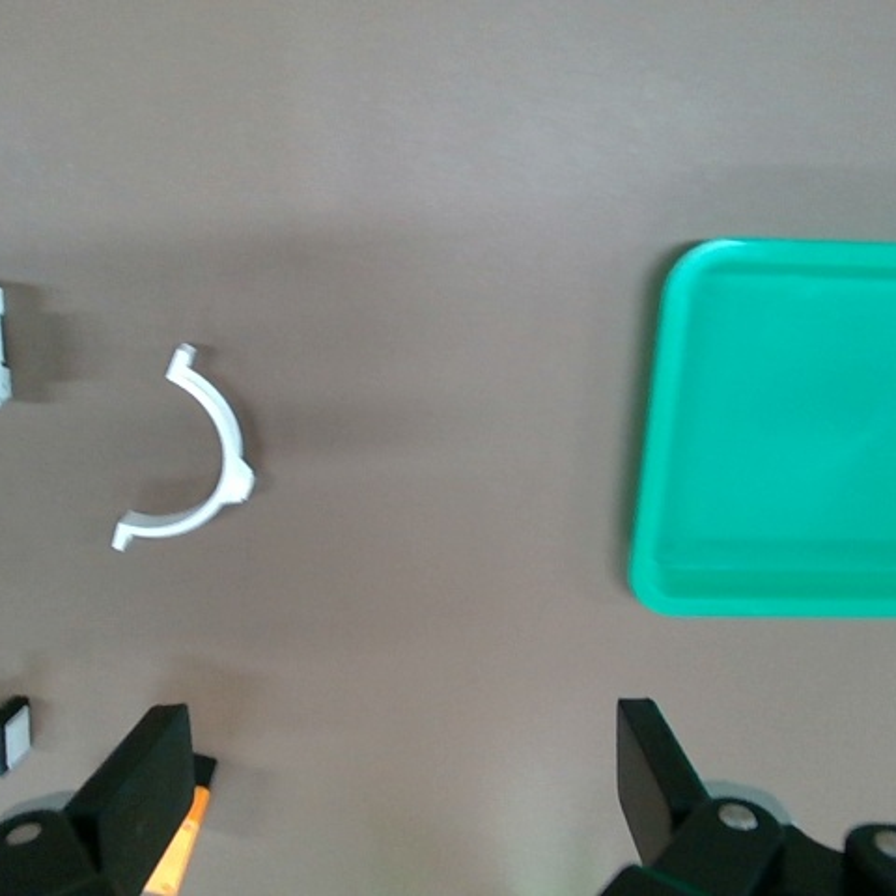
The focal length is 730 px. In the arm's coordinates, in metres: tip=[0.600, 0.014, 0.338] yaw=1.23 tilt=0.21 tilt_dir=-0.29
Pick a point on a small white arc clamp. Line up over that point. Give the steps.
Small white arc clamp: pixel (234, 486)
Spot straight below the gripper: (425, 380)
Error right in the image ≈ -0.130 m
Error up in the image ≈ -0.067 m
Image right, in the arm's axes = (cos(yaw), sin(yaw)) = (cos(1.23), sin(1.23)) = (0.334, 0.942)
Image up, in the arm's axes = (-sin(yaw), cos(yaw)) = (-0.942, 0.334)
Move = error right × image right + error up × image up = -0.130 × (0.334, 0.942) + (-0.067) × (-0.942, 0.334) = (0.020, -0.145) m
Goal = tip + move = (0.600, 0.014) + (0.020, -0.145) = (0.620, -0.131) m
Distance to move = √(0.020² + (-0.145)²) = 0.146 m
Lined up already (within 0.02 m)? 0.146 ≥ 0.02, so no
